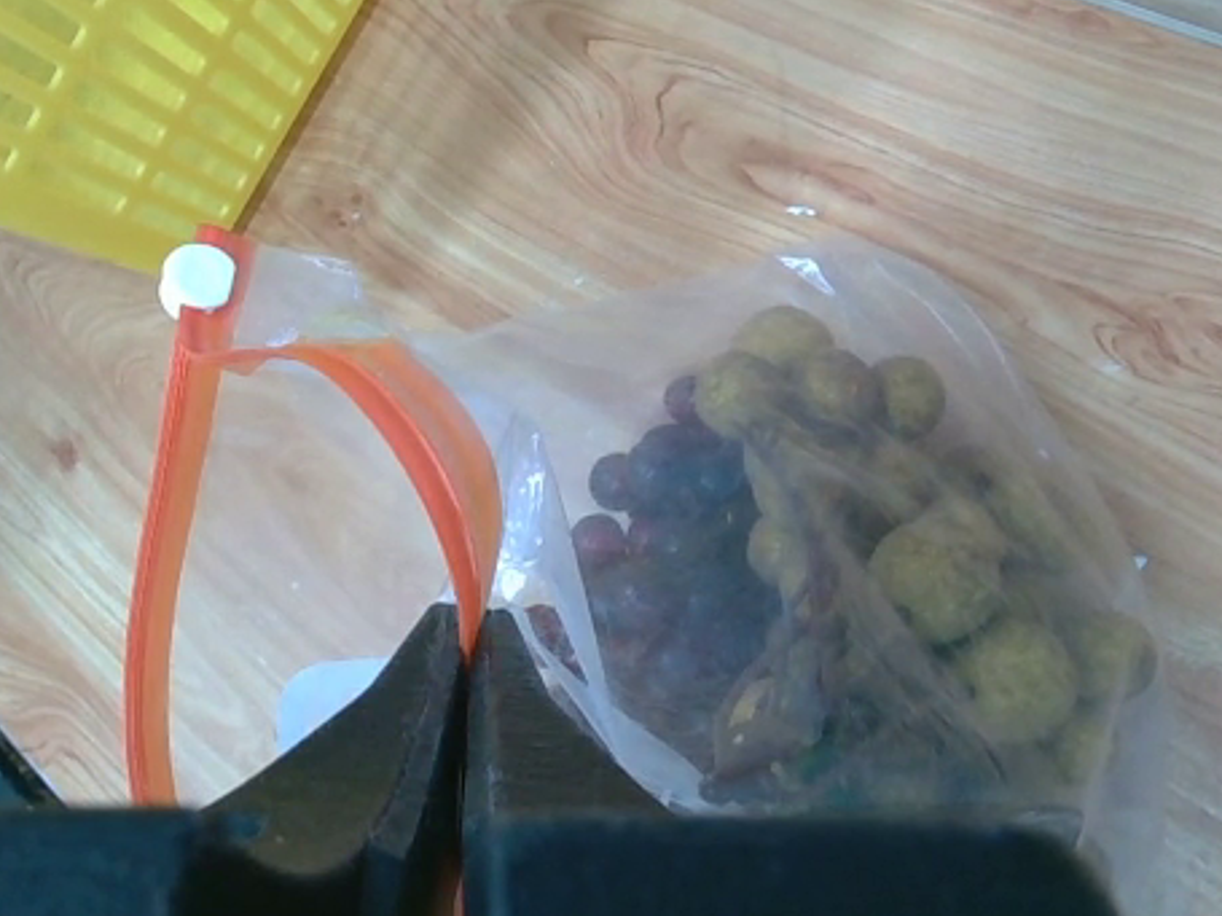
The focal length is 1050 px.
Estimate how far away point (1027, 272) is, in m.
0.317
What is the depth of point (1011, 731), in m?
0.270
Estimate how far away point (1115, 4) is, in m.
0.315
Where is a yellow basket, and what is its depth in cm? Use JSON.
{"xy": [73, 55], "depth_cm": 33.4}
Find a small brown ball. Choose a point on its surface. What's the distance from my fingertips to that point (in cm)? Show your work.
Where the fingertips would meet: at (470, 636), depth: about 14.9 cm
Small brown ball: at (914, 396), depth: about 30.2 cm
Forward = object depth - fingertip depth = 30.2 - 14.9 = 15.3 cm
Right of the fingertips: about 12.2 cm
Down from the fingertips: about -4.9 cm
Straight-line distance = sqrt(forward^2 + right^2 + down^2) = sqrt(15.3^2 + 12.2^2 + (-4.9)^2) = 20.2 cm
